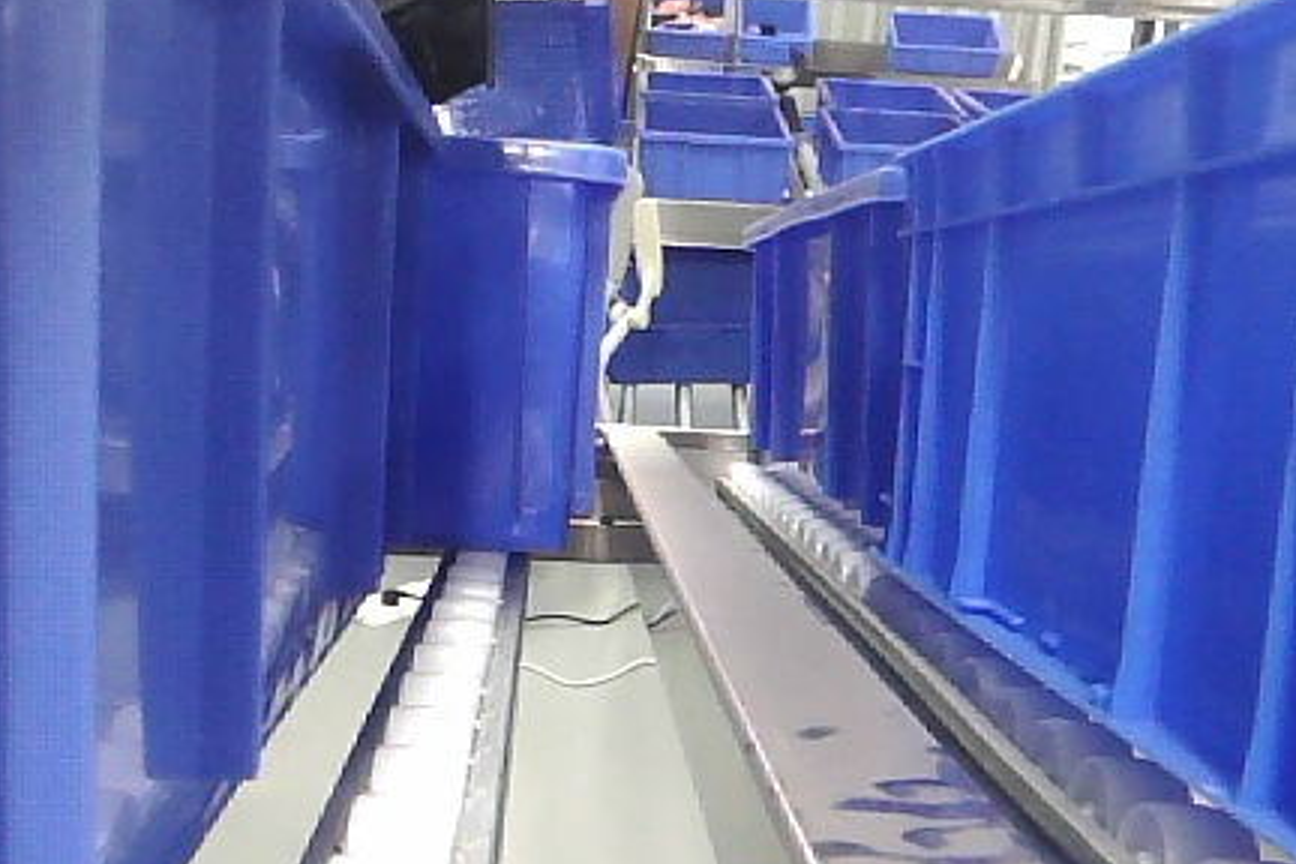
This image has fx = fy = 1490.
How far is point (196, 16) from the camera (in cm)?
24.8
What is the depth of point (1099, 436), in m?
0.396
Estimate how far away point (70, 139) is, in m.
0.181
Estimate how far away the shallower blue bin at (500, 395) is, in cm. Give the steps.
Actual span ≈ 17.3 cm
Edges: (489, 547), (519, 143)
Apparent span = √((519 - 489)² + (547 - 143)²) = 405 px
Distance from the camera = focal length · actual span / apparent span = 1490 · 17.3 / 405 = 63.6 cm
